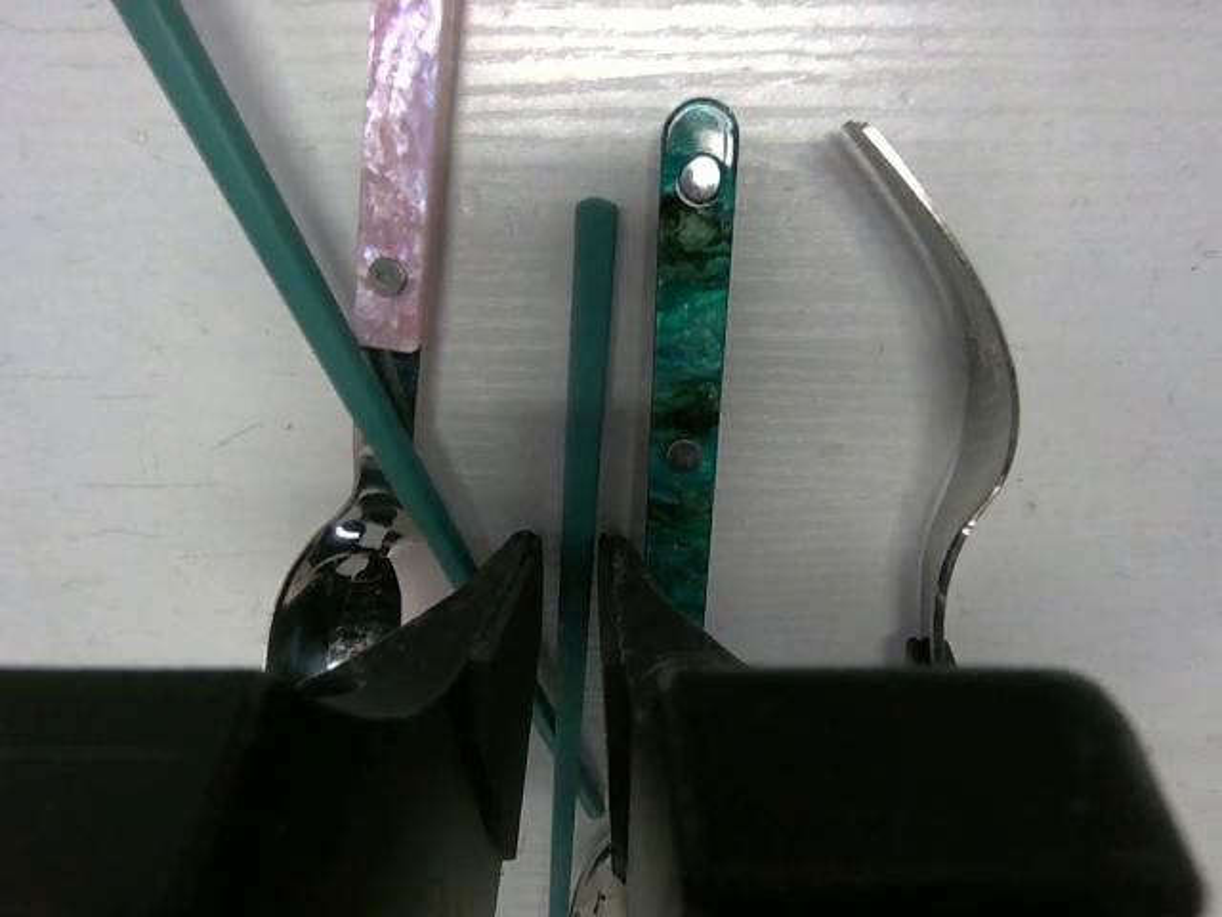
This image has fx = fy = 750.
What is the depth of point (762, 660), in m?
0.158
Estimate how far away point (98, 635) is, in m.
0.164
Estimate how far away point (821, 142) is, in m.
0.120
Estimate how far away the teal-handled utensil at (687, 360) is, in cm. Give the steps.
Physical span ≈ 1.2 cm
Edges: (654, 360), (723, 362)
Span in pixels = sqrt((723 - 654)^2 + (362 - 360)^2) = 69 px
Distance from the camera = focal length * physical span / span in pixels = 750 * 1.2 / 69 = 13.0 cm
